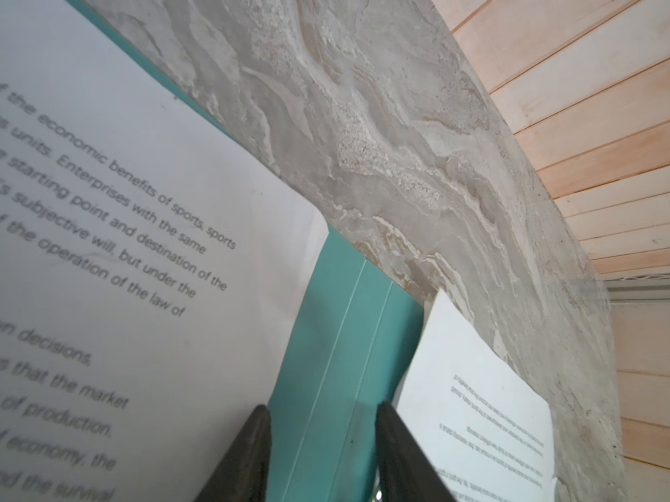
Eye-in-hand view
- Along the camera's viewing axis, how much farther is the spot at column 252, row 221 than the spot at column 143, row 171? Answer in cm. Round it.
- Approximately 2 centimeters.
- Could you tell me how far apart the spot at column 357, row 231 and the spot at column 252, row 221 really are? Answer in cm. Round it.
- Best guess: 5 centimeters.
- Of the spot at column 219, row 413 and the spot at column 357, row 231, which has the smaller depth?
- That would be the spot at column 219, row 413.
- camera to the spot at column 147, row 25 distance pls
Answer in cm. Round it.
- The depth is 9 centimeters.
